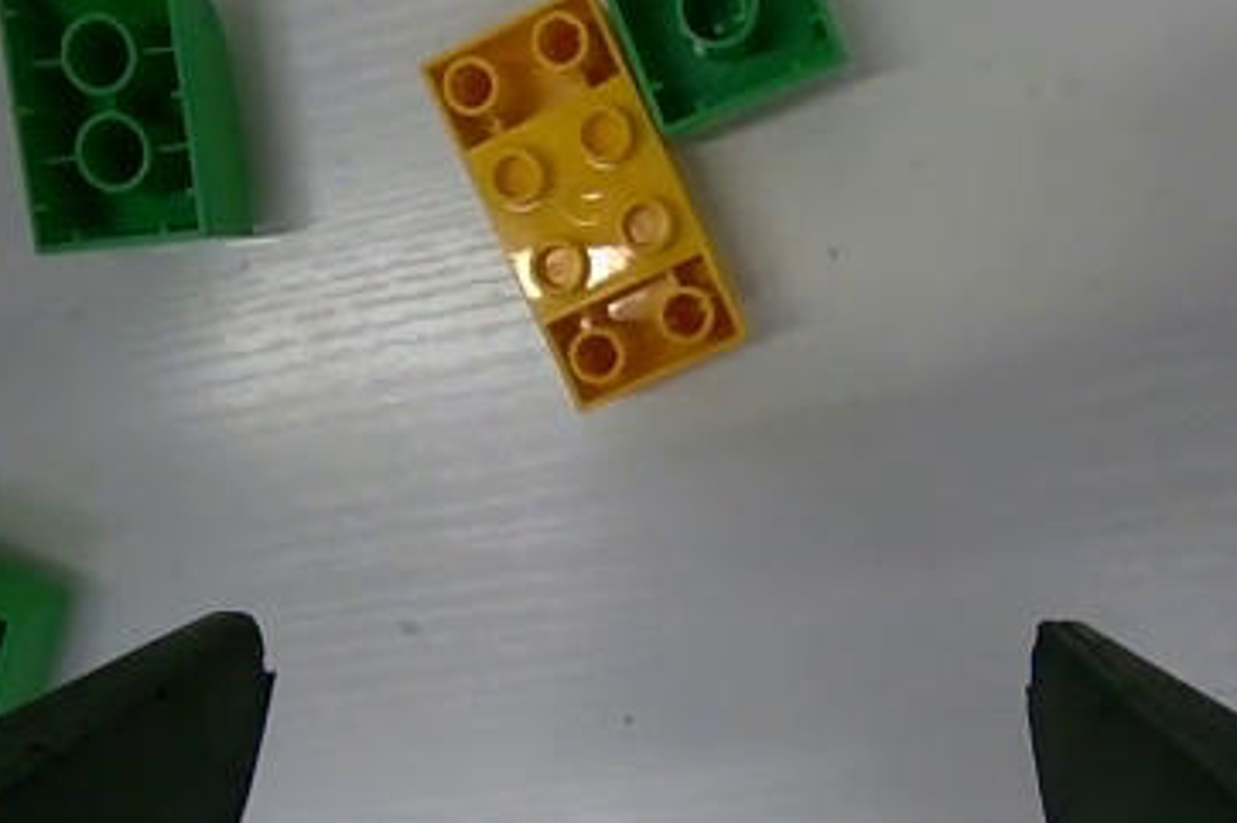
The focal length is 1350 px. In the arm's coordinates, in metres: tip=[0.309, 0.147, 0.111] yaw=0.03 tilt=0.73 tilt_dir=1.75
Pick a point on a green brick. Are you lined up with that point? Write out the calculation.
Green brick: pixel (111, 35)
Where the gripper would land if it went straight down: (737, 501)
Gap right in the image ≈ -0.105 m
Gap up in the image ≈ 0.081 m
Image right, in the arm's axes = (cos(yaw), sin(yaw)) = (cos(0.03), sin(0.03)) = (1.000, 0.030)
Image up, in the arm's axes = (-sin(yaw), cos(yaw)) = (-0.030, 1.000)
Move = gap right × image right + gap up × image up = -0.105 × (1.000, 0.030) + 0.081 × (-0.030, 1.000) = (-0.107, 0.078) m
Target = tip + move = (0.309, 0.147) + (-0.107, 0.078) = (0.202, 0.225) m
Distance to move = √((-0.107)² + 0.078²) = 0.132 m
Lined up (within 0.02 m)? 0.132 ≥ 0.02, so no
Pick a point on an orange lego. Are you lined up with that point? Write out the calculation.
Orange lego: pixel (568, 162)
Where the gripper would land if it went straight down: (737, 501)
Gap right in the image ≈ -0.025 m
Gap up in the image ≈ 0.059 m
Image right, in the arm's axes = (cos(yaw), sin(yaw)) = (cos(0.03), sin(0.03)) = (1.000, 0.030)
Image up, in the arm's axes = (-sin(yaw), cos(yaw)) = (-0.030, 1.000)
Move = gap right × image right + gap up × image up = -0.025 × (1.000, 0.030) + 0.059 × (-0.030, 1.000) = (-0.027, 0.058) m
Target = tip + move = (0.309, 0.147) + (-0.027, 0.058) = (0.282, 0.205) m
Distance to move = √((-0.027)² + 0.058²) = 0.064 m
Lined up (within 0.02 m)? 0.064 ≥ 0.02, so no
